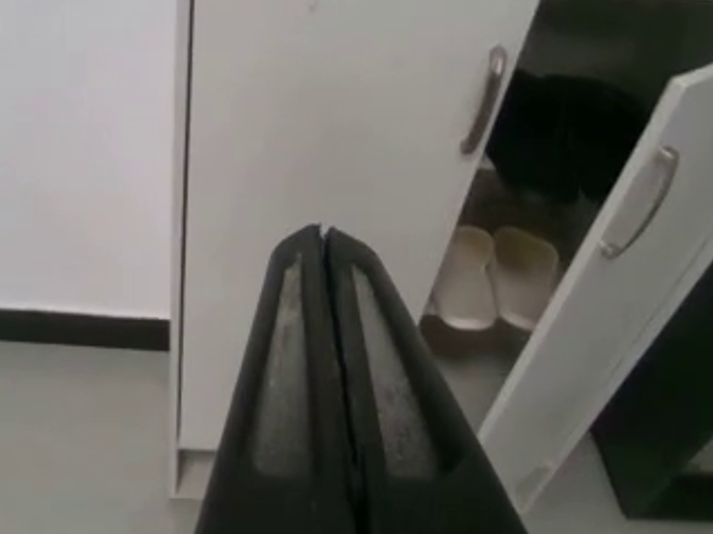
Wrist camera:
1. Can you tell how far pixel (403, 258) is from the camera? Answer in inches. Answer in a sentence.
Pixel (403, 258) is at a depth of 29 inches.
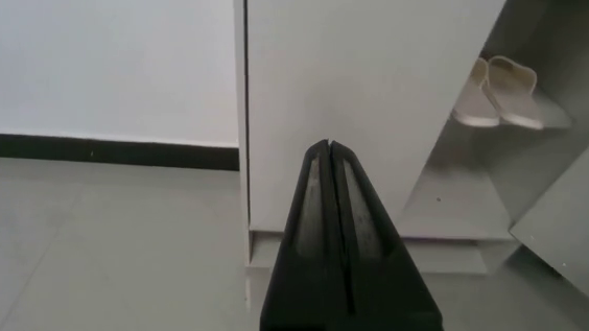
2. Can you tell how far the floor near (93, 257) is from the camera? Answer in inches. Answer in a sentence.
The floor near (93, 257) is at a depth of 28 inches.
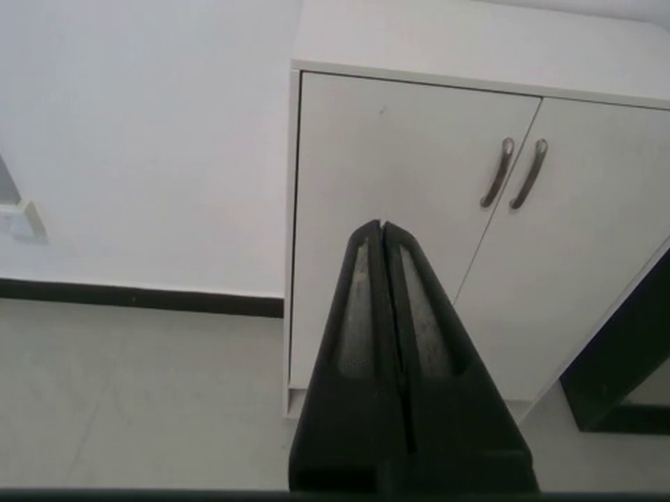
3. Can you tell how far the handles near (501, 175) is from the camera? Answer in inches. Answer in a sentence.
The handles near (501, 175) is at a depth of 21 inches.
